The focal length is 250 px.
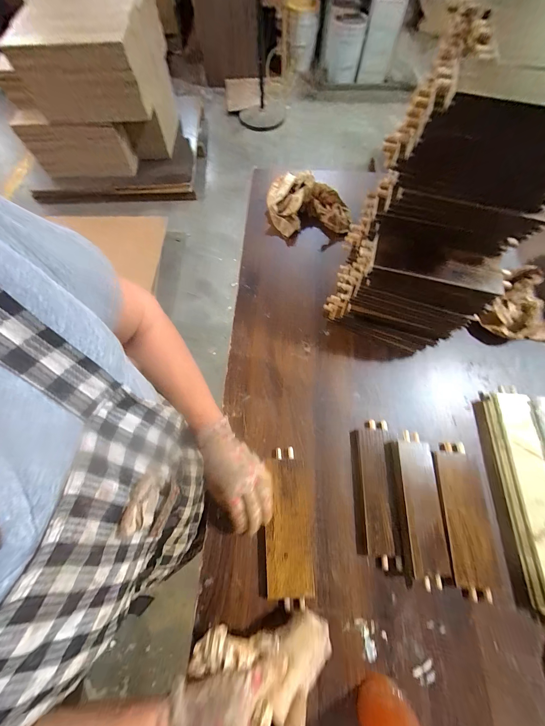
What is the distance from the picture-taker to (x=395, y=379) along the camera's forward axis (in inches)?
17.90

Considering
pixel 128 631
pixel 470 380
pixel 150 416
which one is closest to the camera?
pixel 150 416

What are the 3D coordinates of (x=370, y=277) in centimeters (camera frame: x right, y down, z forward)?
(14.6, -12.8, 36.8)

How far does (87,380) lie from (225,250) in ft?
5.378

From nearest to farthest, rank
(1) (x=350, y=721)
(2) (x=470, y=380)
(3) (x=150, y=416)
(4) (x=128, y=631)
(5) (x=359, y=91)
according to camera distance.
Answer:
(3) (x=150, y=416) < (1) (x=350, y=721) < (2) (x=470, y=380) < (4) (x=128, y=631) < (5) (x=359, y=91)

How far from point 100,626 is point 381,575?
350 mm

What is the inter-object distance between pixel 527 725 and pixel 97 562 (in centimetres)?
55.3

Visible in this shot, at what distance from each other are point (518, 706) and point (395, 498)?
0.879ft

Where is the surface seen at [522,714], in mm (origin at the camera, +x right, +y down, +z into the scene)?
(314, 440, 308)

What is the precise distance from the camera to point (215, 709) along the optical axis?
0.231 m

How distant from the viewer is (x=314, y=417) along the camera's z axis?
433 millimetres

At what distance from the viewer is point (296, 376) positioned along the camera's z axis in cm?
46.5

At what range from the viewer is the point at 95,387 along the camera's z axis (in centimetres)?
17.8

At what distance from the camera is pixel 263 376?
46.3 centimetres

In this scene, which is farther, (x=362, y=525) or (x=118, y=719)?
(x=362, y=525)

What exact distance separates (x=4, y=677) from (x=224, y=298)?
1467mm

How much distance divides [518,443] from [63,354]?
0.588m

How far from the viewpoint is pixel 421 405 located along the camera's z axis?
439mm

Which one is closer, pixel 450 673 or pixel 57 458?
pixel 57 458

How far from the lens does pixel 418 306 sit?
38.4 centimetres

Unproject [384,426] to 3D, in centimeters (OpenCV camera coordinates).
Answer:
(19.2, 10.8, 42.3)

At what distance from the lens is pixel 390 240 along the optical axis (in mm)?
359

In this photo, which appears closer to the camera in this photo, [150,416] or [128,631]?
[150,416]
